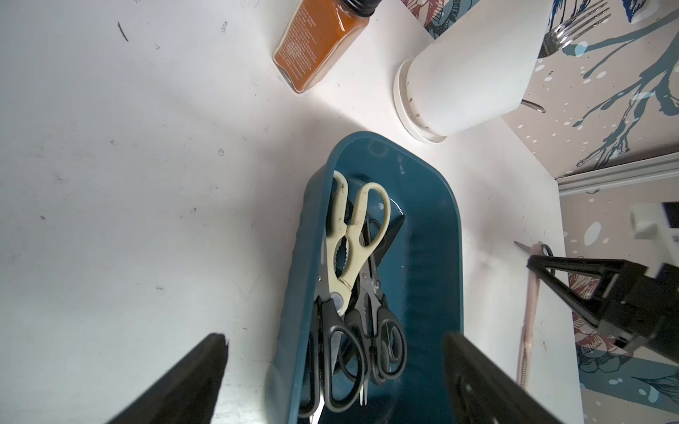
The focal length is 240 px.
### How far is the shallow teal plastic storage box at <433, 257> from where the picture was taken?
26 centimetres

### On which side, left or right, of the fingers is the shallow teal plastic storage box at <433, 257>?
right

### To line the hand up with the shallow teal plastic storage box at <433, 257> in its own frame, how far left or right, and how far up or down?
10 centimetres right, 7 centimetres down

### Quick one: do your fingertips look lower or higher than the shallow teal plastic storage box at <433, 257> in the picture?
lower

